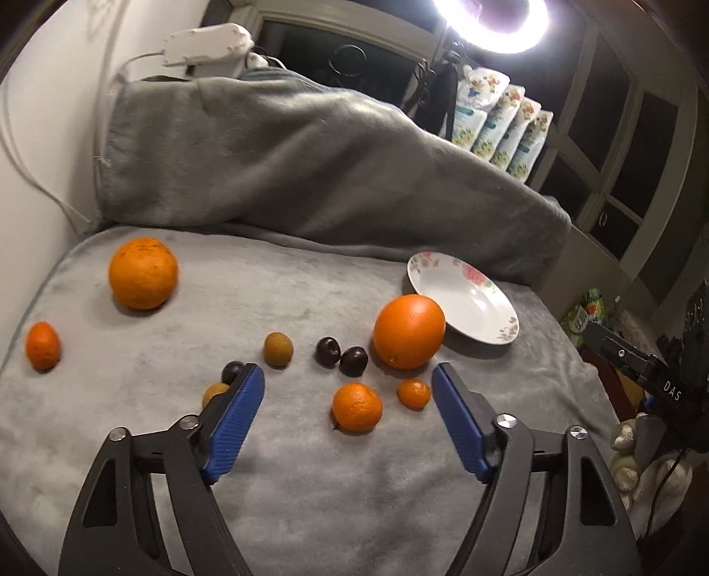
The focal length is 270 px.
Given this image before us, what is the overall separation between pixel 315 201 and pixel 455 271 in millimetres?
235

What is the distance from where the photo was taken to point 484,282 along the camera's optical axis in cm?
39.6

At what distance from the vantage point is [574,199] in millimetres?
1319

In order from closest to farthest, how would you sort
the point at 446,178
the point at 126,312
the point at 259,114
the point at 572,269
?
the point at 126,312 < the point at 259,114 < the point at 446,178 < the point at 572,269

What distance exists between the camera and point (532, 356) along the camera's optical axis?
0.328m

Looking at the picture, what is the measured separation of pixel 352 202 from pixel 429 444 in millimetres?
292

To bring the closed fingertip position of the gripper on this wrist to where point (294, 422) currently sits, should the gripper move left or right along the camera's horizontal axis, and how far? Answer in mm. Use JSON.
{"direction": "left", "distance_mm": 40}

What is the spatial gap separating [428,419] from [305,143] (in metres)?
0.308

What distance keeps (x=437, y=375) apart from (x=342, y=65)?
1759 millimetres

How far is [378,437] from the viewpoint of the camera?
187 mm

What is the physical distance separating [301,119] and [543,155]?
1535mm

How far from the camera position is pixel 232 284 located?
26.4cm

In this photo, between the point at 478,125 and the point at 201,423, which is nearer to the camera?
the point at 201,423

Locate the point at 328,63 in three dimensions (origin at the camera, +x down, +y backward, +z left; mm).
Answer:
(-1370, -1182, 126)

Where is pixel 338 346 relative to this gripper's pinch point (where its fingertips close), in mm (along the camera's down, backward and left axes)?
(10, -99, 9)

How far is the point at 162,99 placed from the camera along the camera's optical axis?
20.0 centimetres

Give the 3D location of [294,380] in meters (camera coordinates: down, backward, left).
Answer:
(0.069, -0.208, 0.044)

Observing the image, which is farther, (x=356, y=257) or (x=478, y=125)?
(x=478, y=125)

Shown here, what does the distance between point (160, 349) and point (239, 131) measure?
0.236 meters

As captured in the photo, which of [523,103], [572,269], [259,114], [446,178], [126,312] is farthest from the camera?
[572,269]

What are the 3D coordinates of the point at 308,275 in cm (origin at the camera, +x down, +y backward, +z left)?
(-2.2, -31.5, 4.8)

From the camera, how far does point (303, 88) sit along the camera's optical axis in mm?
247

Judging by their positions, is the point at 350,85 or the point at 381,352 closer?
the point at 381,352

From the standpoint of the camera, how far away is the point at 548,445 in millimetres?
58

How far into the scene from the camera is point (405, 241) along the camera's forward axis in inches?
15.98

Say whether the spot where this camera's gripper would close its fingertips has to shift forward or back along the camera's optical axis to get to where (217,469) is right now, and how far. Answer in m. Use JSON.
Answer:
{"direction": "back", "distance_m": 0.071}

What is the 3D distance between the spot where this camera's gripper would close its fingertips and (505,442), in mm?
83
